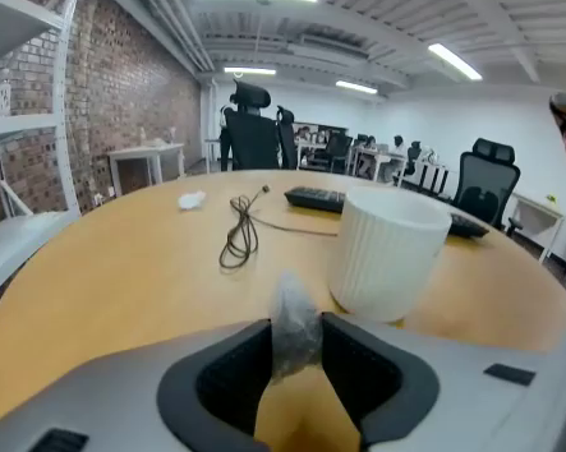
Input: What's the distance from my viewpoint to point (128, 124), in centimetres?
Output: Seen from the camera, point (128, 124) lies at a depth of 174.2 cm.
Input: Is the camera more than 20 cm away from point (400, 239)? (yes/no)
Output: No.
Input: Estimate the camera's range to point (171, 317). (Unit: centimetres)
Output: The camera sees point (171, 317) at a depth of 15.4 cm.
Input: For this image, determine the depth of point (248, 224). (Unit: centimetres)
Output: Point (248, 224) is at a depth of 32.6 cm.
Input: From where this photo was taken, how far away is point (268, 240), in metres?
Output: The range from the camera to point (268, 240) is 0.285 m.
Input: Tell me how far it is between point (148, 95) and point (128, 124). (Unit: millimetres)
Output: Between point (148, 95) and point (128, 124), the distance is 663 mm.
